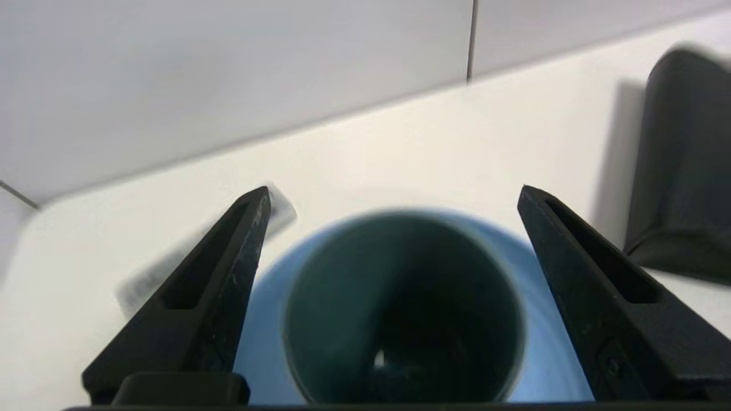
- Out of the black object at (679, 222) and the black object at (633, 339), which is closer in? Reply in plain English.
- the black object at (633, 339)
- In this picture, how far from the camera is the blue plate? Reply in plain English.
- 18.7 cm from the camera.
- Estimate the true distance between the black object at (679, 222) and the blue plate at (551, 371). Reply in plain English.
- My estimate is 10.4 cm.
